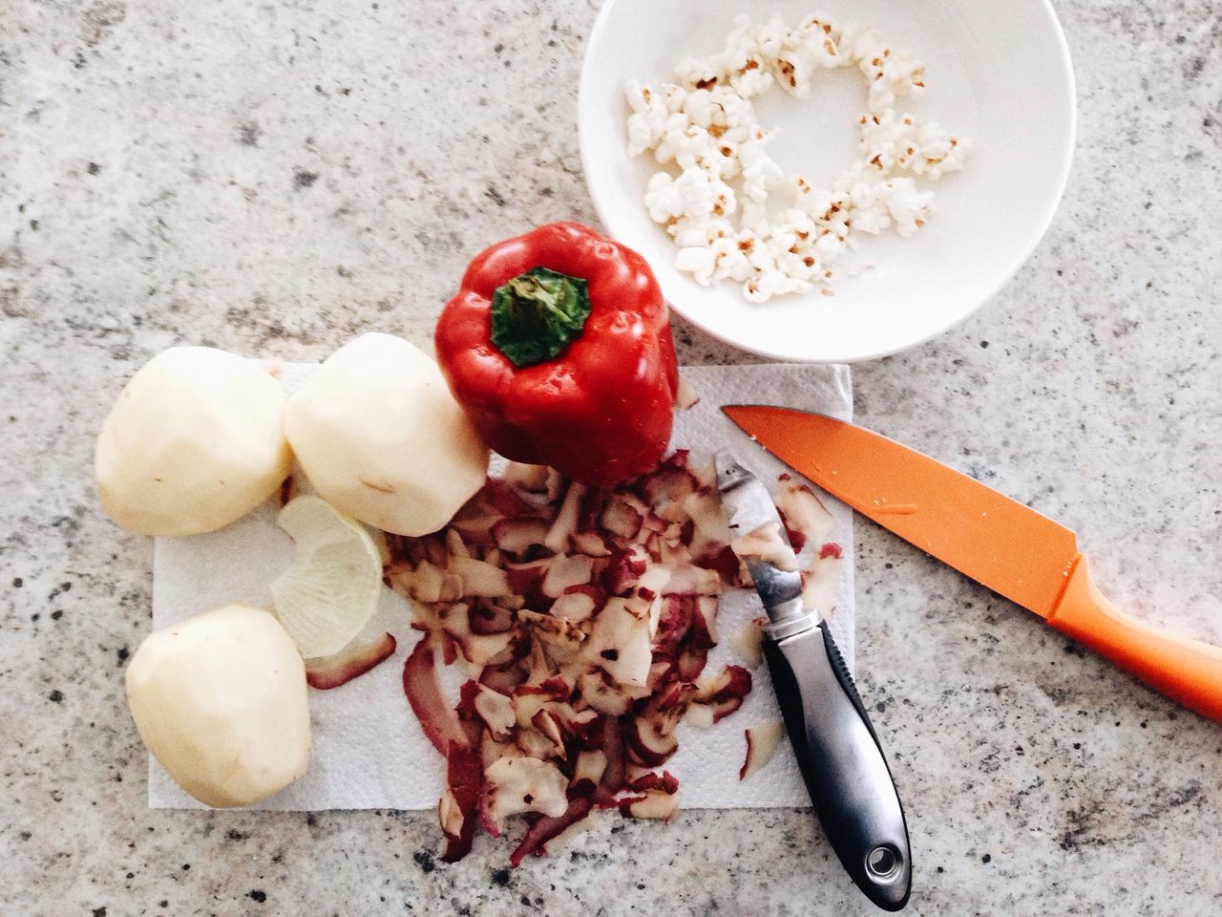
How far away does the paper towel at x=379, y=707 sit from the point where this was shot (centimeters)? about 53.8 centimeters
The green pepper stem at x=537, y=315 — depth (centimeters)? about 45.9 centimeters
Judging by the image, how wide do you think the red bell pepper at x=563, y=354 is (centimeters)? about 7.6 centimeters
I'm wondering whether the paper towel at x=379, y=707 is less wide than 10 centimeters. no
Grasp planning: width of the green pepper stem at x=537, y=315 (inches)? about 1.4 inches
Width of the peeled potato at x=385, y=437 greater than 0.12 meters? no
